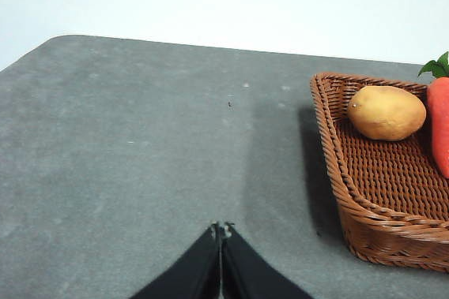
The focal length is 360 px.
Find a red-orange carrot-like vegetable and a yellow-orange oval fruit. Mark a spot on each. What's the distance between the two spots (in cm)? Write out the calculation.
Red-orange carrot-like vegetable: at (446, 123), depth ~ 38.7 cm
Yellow-orange oval fruit: at (386, 113), depth ~ 38.1 cm
Offset across the image ~ 6.7 cm
Depth offset = 38.7 - 38.1 = 0.6 cm
Distance = sqrt(offset across the image**2 + depth offset**2) = sqrt(6.7**2 + 0.6**2) = 6.7 cm
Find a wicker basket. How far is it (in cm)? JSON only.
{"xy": [373, 233], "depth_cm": 24.9}
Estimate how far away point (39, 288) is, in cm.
23.4
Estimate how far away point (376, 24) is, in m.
0.699
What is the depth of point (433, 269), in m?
0.268
